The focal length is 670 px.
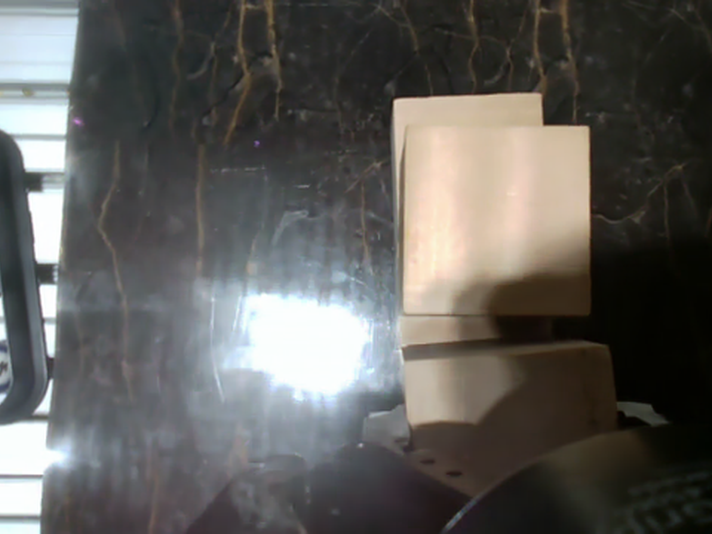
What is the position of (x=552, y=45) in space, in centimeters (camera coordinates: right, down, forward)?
(9.8, -11.1, 33.2)

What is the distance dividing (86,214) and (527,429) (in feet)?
0.795

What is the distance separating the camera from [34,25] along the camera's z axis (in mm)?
347

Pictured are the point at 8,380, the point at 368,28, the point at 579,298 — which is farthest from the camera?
the point at 368,28

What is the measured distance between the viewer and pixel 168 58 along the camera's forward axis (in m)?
0.340

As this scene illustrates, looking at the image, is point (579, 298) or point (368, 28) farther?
point (368, 28)

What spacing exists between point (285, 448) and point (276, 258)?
0.090 meters

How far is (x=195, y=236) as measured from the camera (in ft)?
1.081

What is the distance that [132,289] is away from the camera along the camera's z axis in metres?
0.328

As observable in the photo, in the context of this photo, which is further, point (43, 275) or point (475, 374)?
point (43, 275)

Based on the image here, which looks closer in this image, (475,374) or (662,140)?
(475,374)

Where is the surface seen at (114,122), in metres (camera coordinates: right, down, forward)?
(-0.118, -0.071, 0.337)

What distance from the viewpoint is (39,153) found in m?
0.340

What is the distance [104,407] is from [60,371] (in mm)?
27

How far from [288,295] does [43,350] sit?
0.119 meters

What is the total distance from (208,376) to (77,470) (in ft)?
0.241

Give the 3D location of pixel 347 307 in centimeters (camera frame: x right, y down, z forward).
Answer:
(-0.4, 2.0, 32.3)

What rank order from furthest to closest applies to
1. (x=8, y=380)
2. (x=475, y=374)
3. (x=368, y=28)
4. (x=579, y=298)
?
(x=368, y=28) > (x=8, y=380) > (x=579, y=298) > (x=475, y=374)

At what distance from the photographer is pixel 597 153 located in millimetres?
326

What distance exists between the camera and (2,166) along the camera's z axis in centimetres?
33.1

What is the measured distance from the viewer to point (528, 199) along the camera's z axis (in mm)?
210

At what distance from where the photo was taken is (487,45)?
13.14 inches

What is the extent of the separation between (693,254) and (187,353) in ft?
0.812
